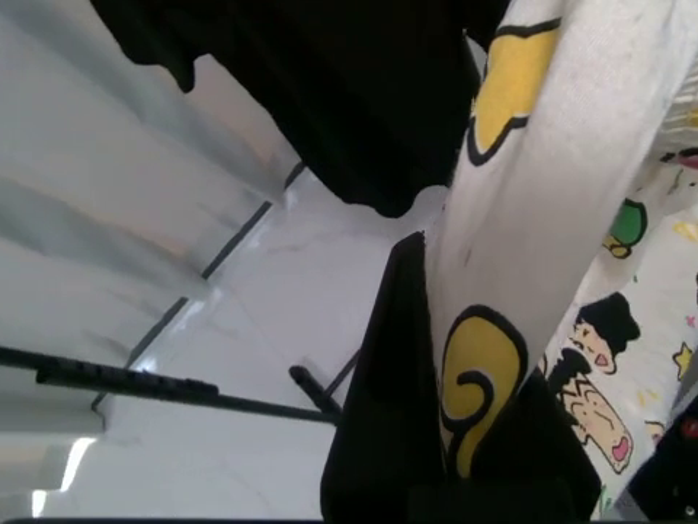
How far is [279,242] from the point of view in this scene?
1522 mm

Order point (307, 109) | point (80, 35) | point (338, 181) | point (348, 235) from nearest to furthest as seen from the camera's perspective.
point (307, 109)
point (338, 181)
point (80, 35)
point (348, 235)

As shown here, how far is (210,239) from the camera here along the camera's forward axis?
5.094ft

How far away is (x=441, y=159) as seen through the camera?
0.80 meters

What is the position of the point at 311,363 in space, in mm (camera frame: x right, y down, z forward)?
(-98, 280, 1308)

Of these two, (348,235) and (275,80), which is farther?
(348,235)

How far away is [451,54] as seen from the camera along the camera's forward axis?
1.938ft

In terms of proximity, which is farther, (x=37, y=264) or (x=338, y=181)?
(x=37, y=264)

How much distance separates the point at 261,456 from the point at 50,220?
2.646ft

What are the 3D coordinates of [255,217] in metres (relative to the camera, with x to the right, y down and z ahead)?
(-0.303, -0.145, 1.578)

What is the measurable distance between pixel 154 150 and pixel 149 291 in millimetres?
449

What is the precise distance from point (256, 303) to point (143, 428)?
52.4cm

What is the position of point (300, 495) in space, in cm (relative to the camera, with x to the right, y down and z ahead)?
(-11.9, 58.6, 118.1)

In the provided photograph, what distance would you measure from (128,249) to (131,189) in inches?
6.72

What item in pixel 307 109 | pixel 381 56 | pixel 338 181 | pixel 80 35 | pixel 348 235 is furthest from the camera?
pixel 348 235

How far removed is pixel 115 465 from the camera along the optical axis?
1496 mm

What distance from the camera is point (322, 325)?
1338 millimetres

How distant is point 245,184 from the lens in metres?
1.44

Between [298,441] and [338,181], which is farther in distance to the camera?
[298,441]

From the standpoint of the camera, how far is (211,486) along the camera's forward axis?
131.3 cm

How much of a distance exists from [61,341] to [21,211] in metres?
0.45

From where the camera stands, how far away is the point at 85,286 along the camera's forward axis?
1.38 m

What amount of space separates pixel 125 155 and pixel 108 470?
96.8 cm
